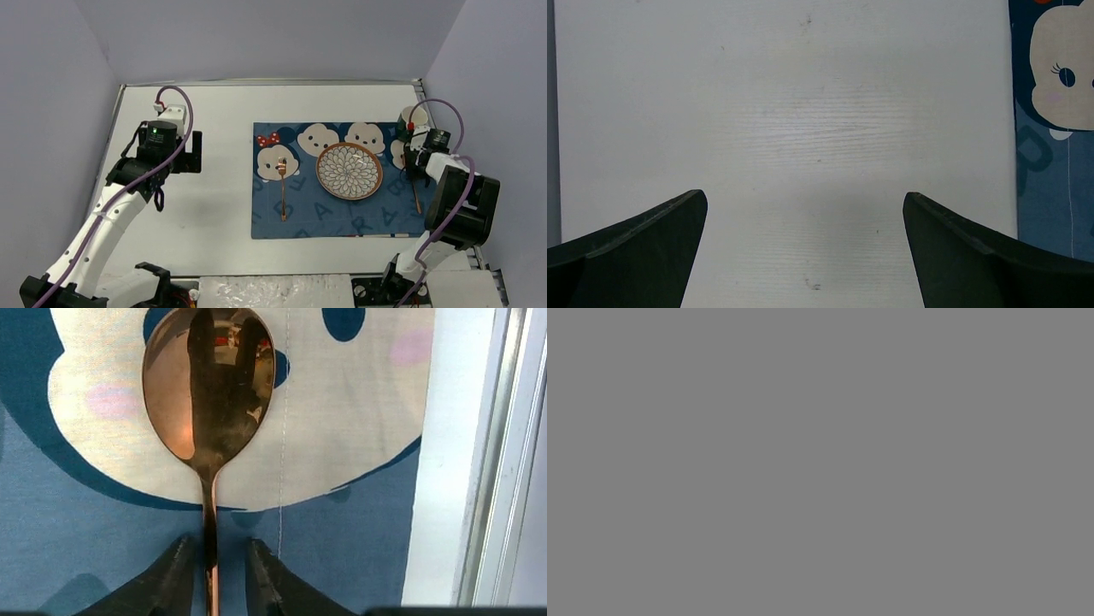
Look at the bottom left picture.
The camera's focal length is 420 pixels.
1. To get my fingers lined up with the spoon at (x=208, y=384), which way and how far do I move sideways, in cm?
Left by 0.3 cm.
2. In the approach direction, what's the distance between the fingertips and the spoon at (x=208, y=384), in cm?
1.8 cm.
